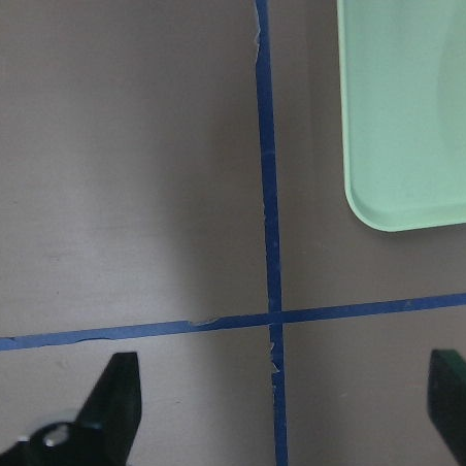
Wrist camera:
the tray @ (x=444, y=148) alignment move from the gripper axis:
11.8cm right and 6.8cm up
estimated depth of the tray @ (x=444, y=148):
32.8cm
